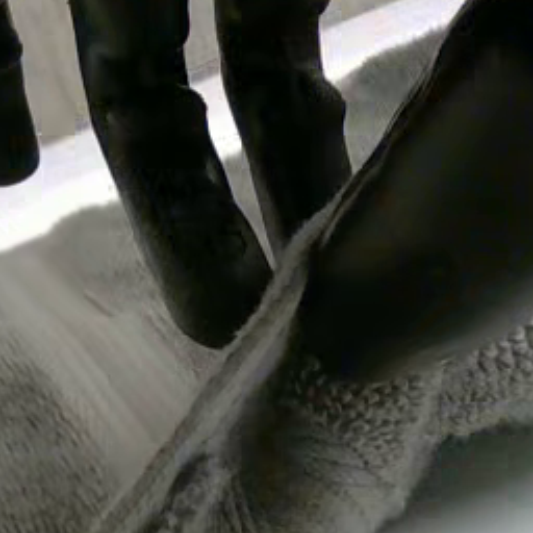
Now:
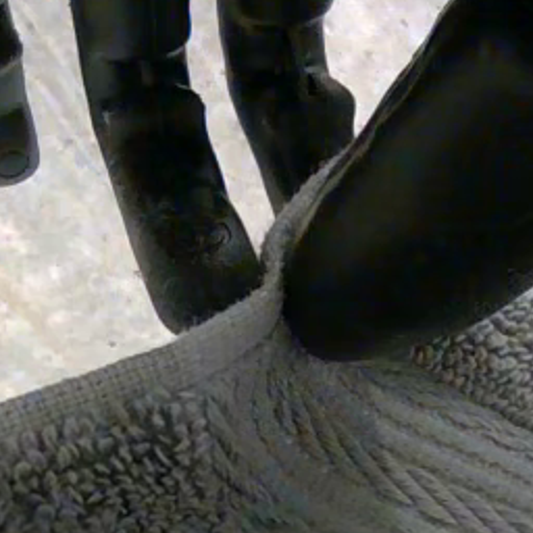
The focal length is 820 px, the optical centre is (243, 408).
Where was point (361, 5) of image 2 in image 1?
out of view
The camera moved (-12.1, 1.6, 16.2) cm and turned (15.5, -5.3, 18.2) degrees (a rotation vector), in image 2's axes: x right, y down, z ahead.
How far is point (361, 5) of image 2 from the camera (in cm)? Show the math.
Match in image 1: out of view, so can't triangulate
Estimated depth: about 64.2 cm
